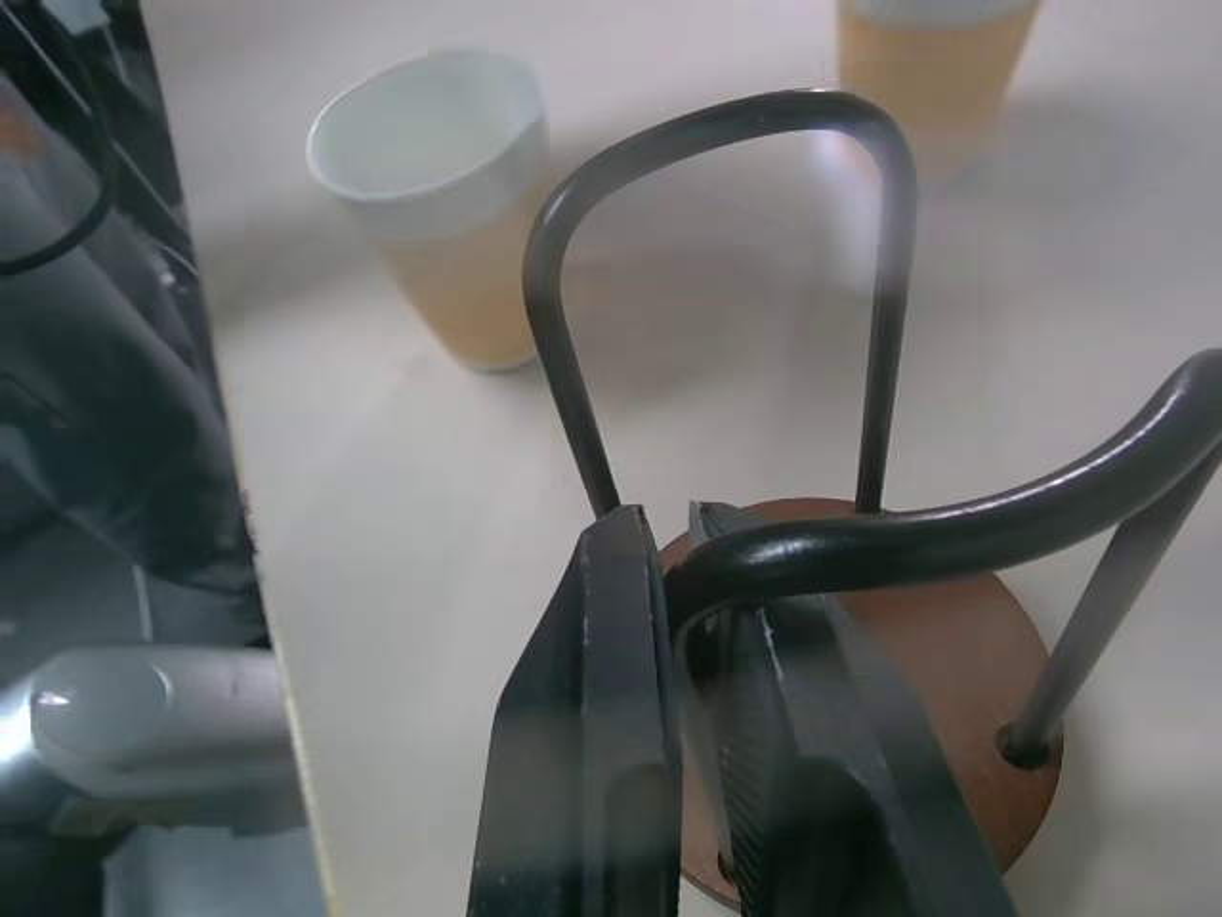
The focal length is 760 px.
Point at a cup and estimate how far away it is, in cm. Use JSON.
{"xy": [451, 186], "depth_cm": 21.2}
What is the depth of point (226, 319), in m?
0.32
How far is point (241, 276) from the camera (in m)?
0.33
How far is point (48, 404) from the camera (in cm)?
72.2
